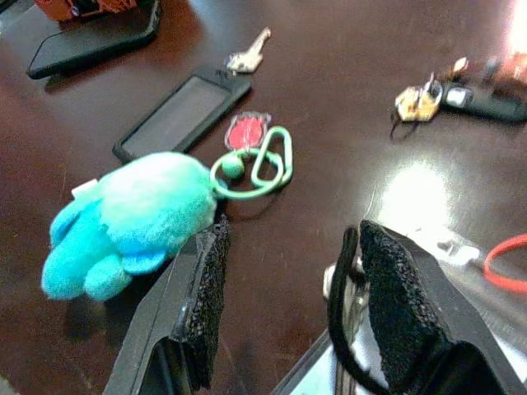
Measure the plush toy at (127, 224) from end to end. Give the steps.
Actual size ≈ 10.6 cm
Endpoints: (43, 288), (204, 167)
Size in the image = √((204 - 43)² + (288 - 167)²) = 201 px
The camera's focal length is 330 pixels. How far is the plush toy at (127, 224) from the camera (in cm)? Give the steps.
Distance = focal length × actual size / size in the image = 330 × 10.6 / 201 = 17.4 cm
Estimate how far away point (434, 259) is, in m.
0.085
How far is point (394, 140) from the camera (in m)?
0.200
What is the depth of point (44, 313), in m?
0.207
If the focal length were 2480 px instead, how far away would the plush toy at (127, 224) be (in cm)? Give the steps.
Distance = focal length × actual size / size in the image = 2480 × 10.6 / 201 = 130.8 cm
